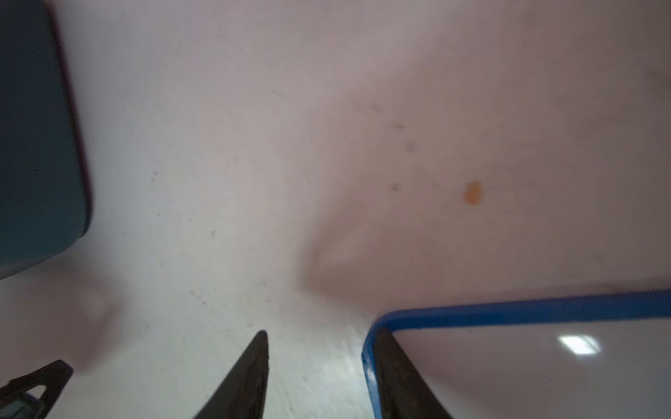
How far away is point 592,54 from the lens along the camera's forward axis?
0.071 m

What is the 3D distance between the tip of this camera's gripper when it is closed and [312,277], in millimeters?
30

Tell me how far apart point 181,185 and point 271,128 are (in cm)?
7.5

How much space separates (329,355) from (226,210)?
0.091 meters

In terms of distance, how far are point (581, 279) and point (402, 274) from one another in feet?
0.182

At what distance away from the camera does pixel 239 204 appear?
0.429 ft

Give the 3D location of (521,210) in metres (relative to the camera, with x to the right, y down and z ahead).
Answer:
(0.068, 0.000, 0.081)

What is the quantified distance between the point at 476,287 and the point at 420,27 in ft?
0.311

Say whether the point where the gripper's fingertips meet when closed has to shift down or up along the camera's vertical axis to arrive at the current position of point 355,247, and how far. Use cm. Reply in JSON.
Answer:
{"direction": "up", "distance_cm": 3.5}

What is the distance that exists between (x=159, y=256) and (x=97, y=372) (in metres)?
0.157

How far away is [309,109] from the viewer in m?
0.110

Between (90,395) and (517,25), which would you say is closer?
(517,25)

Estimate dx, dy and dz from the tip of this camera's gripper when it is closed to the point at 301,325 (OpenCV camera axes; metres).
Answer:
(-0.013, 0.006, 0.027)

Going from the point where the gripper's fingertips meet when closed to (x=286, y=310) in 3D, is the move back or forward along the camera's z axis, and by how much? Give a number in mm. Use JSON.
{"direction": "forward", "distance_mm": 30}

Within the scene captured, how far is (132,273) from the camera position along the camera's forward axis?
0.180 m

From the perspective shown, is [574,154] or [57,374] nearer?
[574,154]

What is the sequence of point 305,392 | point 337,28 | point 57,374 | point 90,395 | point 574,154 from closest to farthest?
point 574,154 < point 337,28 < point 305,392 < point 57,374 < point 90,395

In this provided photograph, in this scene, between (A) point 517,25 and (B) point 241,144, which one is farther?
(B) point 241,144

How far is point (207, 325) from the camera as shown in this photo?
150 millimetres

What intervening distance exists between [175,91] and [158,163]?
0.046 metres

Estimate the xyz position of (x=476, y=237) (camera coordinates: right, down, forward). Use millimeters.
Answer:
(56, 10, 87)

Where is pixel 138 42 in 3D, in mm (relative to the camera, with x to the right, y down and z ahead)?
(-125, -104, 157)

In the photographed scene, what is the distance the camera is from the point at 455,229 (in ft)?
0.295

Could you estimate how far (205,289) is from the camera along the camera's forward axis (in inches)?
5.83

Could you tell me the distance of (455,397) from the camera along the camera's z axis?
0.310 feet

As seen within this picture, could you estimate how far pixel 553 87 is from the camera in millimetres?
75

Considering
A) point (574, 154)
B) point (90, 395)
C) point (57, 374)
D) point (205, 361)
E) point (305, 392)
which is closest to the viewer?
point (574, 154)
